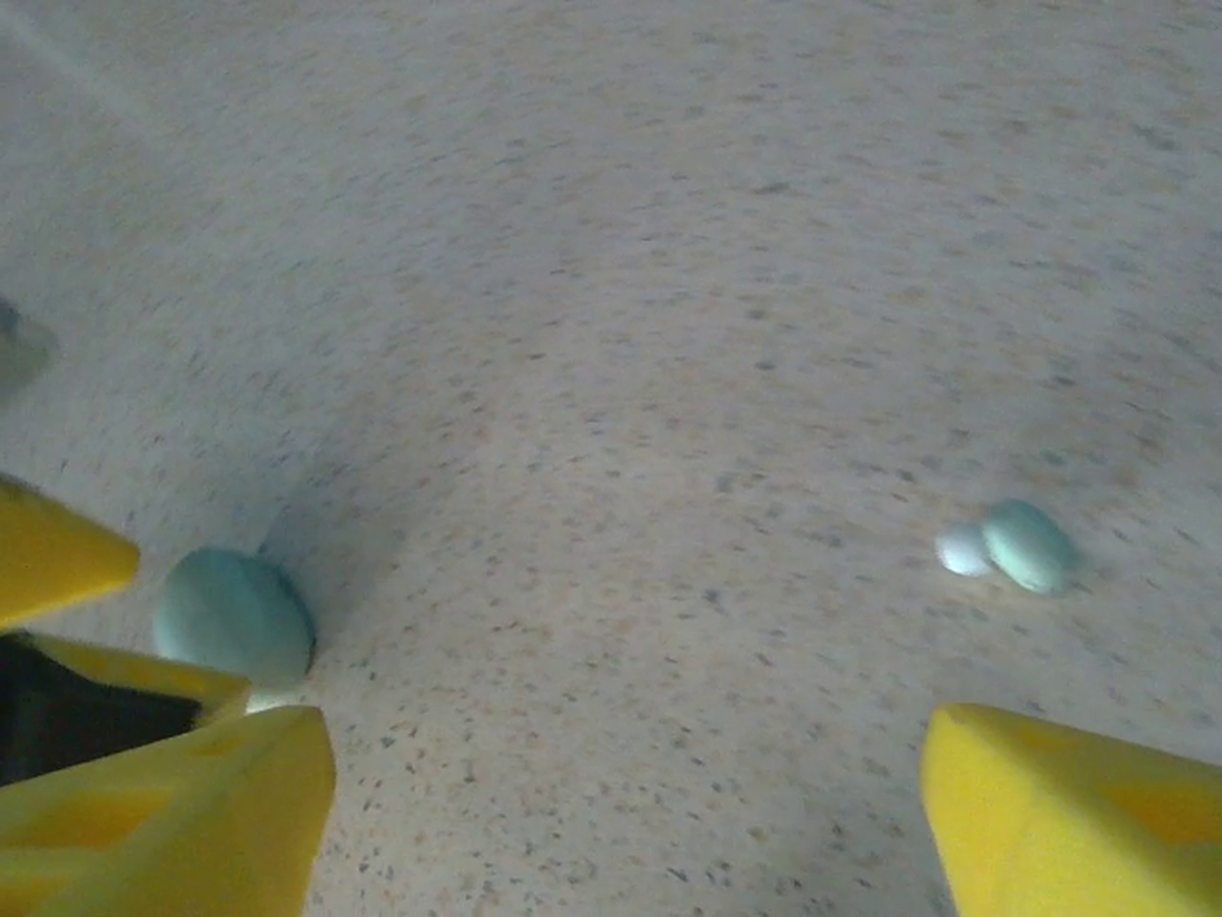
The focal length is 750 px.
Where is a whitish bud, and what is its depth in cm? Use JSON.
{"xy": [963, 553], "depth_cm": 17.3}
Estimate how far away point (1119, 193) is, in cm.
19.0
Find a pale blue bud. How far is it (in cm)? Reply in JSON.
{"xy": [1030, 545], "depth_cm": 16.3}
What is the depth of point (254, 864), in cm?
7.6
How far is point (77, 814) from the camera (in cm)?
7.0
